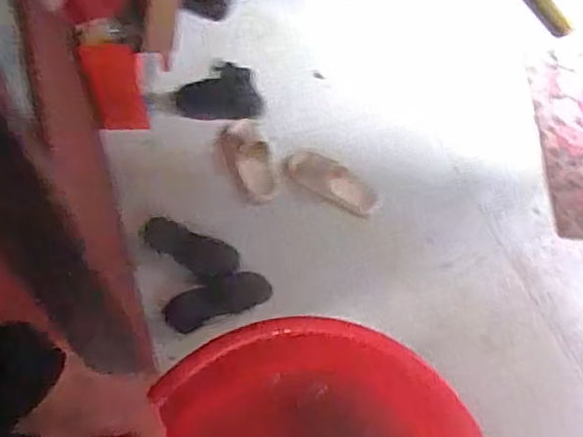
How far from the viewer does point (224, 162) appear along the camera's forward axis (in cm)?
160.2

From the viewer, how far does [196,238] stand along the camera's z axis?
1465 millimetres

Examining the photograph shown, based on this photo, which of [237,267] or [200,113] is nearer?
[237,267]

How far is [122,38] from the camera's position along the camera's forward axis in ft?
4.839

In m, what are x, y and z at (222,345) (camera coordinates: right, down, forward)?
(-0.060, 0.112, 0.538)

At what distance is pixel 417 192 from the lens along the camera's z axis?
66.10 inches

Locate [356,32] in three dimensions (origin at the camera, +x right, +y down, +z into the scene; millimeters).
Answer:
(219, -624, 1930)

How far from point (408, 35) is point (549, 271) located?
0.937m

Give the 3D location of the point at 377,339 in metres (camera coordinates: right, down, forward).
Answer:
(0.085, 0.118, 0.584)

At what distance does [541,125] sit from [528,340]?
0.677m

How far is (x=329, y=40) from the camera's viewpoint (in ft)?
6.242

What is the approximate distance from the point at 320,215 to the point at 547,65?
0.919 metres

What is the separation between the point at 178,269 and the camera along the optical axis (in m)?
1.451

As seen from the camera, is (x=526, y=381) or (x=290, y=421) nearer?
(x=290, y=421)

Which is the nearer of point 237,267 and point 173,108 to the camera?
point 237,267

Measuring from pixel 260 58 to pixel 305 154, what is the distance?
1.565ft

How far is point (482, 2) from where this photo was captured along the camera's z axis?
2.015 meters

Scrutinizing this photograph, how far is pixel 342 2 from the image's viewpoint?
1947 millimetres

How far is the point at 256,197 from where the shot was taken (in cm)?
160.3

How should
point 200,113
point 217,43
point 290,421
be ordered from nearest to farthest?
point 290,421 < point 200,113 < point 217,43

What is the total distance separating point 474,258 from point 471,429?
0.994 metres

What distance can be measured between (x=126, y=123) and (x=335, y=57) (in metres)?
0.696

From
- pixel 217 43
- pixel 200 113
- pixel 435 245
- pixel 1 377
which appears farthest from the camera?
pixel 217 43
